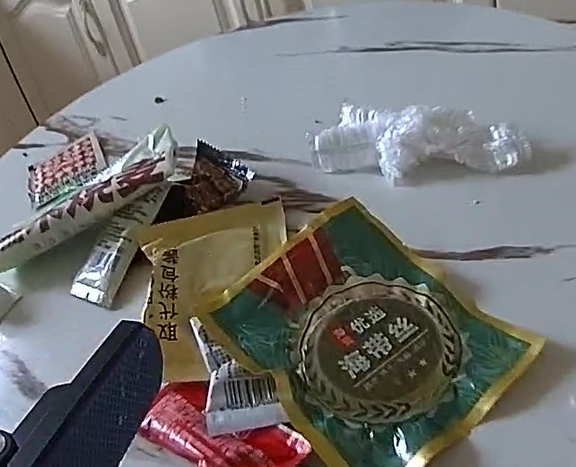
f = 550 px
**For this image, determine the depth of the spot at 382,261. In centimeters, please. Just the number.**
24.0

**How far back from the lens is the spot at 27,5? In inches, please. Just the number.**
45.0

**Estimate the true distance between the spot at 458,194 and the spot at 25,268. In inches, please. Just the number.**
10.5

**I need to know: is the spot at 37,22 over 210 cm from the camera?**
No

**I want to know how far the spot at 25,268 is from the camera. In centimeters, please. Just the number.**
33.0

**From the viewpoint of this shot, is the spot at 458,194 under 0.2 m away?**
No

